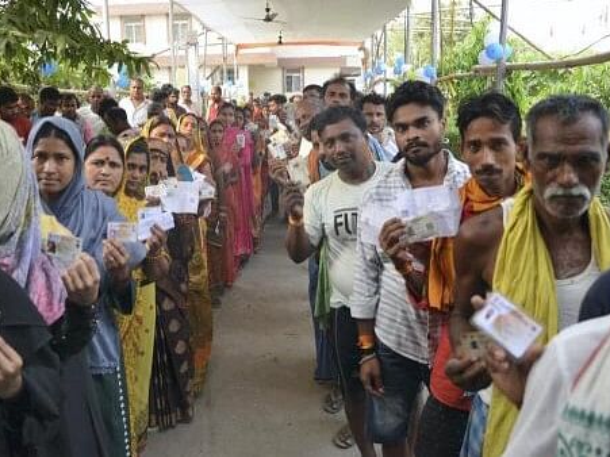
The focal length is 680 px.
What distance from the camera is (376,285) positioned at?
2857mm

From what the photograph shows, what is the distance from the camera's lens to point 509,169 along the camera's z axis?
2340mm

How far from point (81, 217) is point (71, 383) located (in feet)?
2.13

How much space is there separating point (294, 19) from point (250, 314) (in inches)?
379

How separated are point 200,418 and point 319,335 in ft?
3.06

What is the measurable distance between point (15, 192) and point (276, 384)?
3090mm

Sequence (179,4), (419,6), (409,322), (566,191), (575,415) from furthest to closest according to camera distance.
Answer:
(419,6) → (179,4) → (409,322) → (566,191) → (575,415)

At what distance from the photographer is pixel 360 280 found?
2.88 meters

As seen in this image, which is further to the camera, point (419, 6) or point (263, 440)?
point (419, 6)

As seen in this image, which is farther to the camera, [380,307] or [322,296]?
[322,296]

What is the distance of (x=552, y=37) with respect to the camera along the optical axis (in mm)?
14681

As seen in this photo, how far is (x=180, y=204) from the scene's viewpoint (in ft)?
10.3

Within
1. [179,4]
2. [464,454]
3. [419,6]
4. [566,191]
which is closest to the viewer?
[566,191]

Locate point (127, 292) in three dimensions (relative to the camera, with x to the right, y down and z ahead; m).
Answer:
(-0.65, 0.24, 2.47)

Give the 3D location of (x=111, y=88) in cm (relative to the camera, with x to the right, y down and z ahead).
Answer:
(-267, -193, 931)

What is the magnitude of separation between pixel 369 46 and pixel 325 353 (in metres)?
22.1

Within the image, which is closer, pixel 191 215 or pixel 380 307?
pixel 380 307

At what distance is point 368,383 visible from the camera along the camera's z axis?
2794 mm

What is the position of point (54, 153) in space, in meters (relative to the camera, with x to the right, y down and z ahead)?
(-0.91, -0.27, 2.44)

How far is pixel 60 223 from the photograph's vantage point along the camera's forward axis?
7.84ft

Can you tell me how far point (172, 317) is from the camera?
3.83 meters

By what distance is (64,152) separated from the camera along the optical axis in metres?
2.45

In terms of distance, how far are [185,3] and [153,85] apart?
4370 mm
